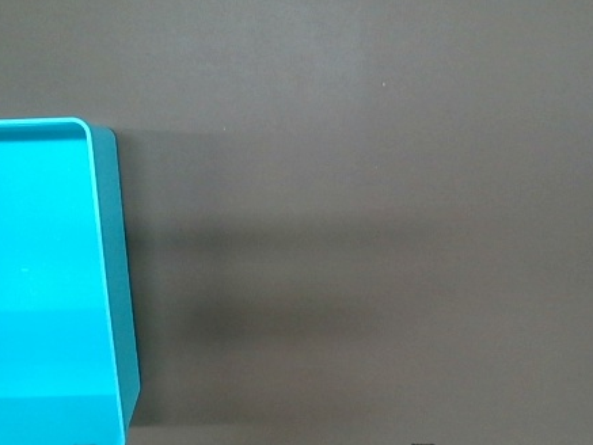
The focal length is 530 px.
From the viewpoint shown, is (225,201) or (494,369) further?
(494,369)

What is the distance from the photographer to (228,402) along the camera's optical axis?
59.9 centimetres

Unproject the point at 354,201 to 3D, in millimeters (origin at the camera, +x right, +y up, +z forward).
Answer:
(61, 21, 558)

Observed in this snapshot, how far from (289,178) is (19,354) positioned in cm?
36.1

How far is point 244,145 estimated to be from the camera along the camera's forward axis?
1.778 feet

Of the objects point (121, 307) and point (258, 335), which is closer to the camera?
point (121, 307)

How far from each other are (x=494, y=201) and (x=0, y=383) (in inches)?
23.06

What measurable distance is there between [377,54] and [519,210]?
22.3 cm

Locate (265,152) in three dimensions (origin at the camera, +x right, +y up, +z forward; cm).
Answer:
(-3.2, 7.1, 54.4)

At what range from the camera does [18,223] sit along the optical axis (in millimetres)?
544

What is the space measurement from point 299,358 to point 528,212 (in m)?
0.30

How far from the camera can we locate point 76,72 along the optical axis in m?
0.52

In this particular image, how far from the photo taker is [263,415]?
60.4cm

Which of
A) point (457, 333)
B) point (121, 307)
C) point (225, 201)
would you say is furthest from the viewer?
point (457, 333)

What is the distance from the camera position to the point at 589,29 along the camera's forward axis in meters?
0.53

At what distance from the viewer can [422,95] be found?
1.771ft

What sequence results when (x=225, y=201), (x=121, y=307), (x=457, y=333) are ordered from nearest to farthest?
(x=121, y=307) → (x=225, y=201) → (x=457, y=333)

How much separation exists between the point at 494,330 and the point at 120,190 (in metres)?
0.44

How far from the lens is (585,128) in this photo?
1.815 feet

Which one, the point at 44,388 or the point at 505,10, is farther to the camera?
the point at 44,388

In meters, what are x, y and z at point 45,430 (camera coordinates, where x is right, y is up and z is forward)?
(-0.264, -0.219, 0.532)

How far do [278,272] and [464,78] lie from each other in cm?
27.5

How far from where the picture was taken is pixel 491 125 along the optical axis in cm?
54.9
